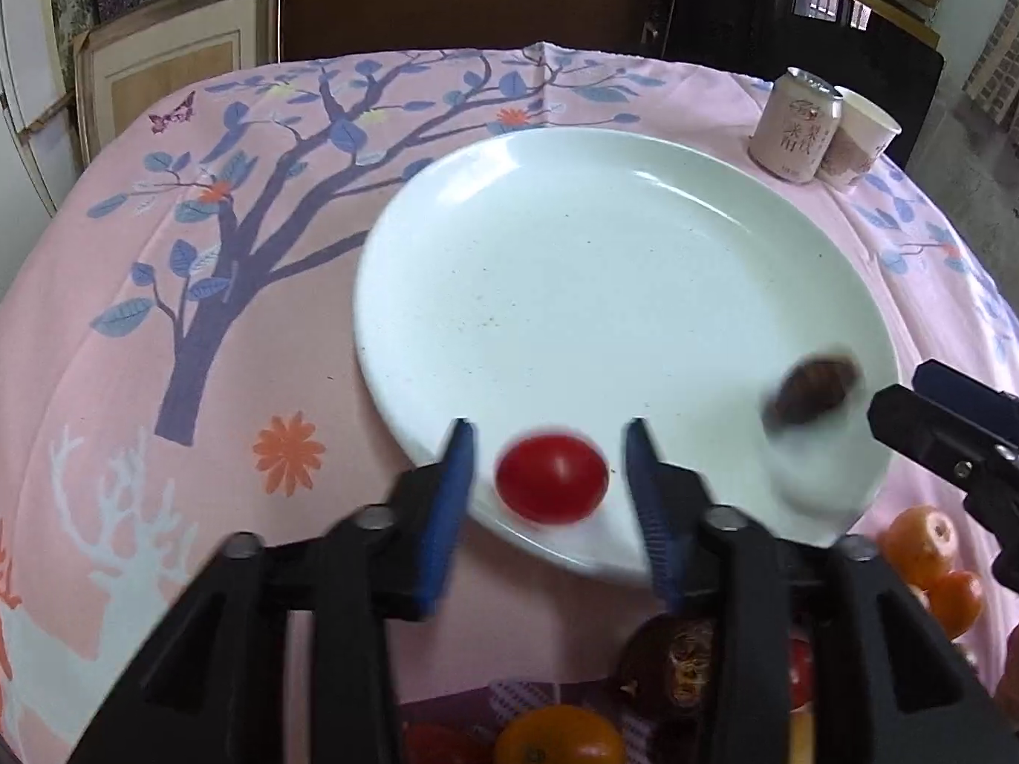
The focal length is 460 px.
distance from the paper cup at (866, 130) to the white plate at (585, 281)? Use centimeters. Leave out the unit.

29.9

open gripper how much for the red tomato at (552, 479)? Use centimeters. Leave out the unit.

2.9

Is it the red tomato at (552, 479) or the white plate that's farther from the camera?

white plate

